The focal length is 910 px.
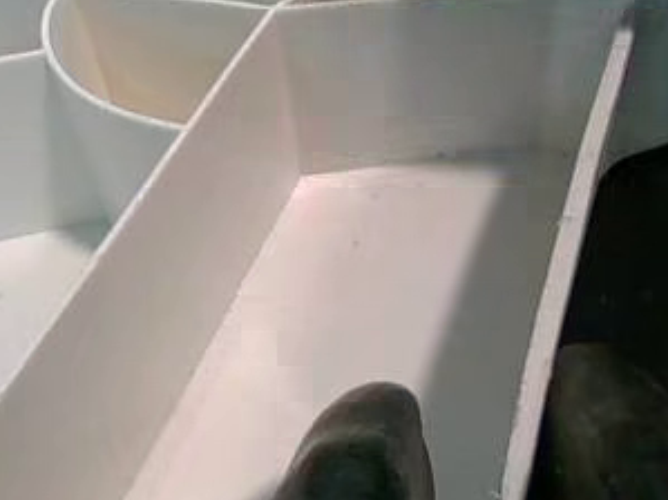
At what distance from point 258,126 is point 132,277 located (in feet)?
0.146

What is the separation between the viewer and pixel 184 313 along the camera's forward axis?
5.35 inches

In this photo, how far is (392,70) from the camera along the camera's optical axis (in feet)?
0.532

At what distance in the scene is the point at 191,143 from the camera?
135mm

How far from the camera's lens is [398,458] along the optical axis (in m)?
0.078

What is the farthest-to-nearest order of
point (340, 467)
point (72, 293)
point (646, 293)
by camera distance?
1. point (646, 293)
2. point (72, 293)
3. point (340, 467)

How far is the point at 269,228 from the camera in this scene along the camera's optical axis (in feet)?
0.535

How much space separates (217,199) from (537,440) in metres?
0.077

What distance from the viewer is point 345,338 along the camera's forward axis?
0.143 metres

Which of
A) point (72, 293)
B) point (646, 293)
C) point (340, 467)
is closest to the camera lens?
point (340, 467)

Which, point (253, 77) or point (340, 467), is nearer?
point (340, 467)

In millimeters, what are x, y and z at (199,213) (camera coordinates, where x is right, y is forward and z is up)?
(-20, 139, 5)

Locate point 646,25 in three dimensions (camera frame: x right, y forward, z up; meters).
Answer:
(0.052, 0.149, 0.037)

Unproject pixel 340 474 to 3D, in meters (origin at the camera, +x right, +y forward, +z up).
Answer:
(0.001, 0.073, -0.018)

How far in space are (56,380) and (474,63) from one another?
9.0 centimetres

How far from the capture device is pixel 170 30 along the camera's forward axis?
6.40 inches

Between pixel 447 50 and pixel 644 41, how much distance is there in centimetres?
3.3

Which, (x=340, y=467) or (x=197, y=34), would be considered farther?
(x=197, y=34)

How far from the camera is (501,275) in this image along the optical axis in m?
0.148

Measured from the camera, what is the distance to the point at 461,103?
0.539ft

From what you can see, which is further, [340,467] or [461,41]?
[461,41]

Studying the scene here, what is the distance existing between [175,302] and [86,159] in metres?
0.039

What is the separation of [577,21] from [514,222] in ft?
0.114
